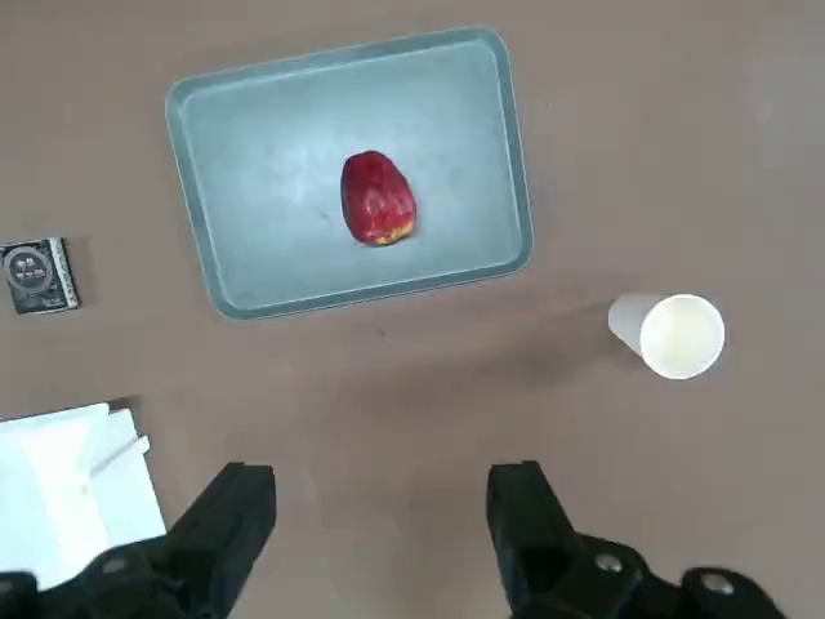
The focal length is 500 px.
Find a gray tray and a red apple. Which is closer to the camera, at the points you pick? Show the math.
Gray tray: pixel (259, 155), depth ≈ 51.5 cm
Red apple: pixel (377, 199), depth ≈ 45.8 cm
Compare the depths: 45.8 < 51.5
Answer: red apple
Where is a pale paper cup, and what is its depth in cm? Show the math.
Pixel: (670, 335)
Opposite edges: (615, 335), (724, 338)
Size in the image = √((724 - 615)² + (338 - 335)²) = 109 px
Actual size ≈ 10.2 cm
Distance from the camera = focal length × actual size / size in the image = 500 × 10.2 / 109 = 46.8 cm
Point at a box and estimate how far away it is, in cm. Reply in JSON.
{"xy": [65, 490], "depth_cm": 56.2}
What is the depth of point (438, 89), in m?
0.507
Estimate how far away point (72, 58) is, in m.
0.497
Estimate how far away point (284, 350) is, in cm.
55.1
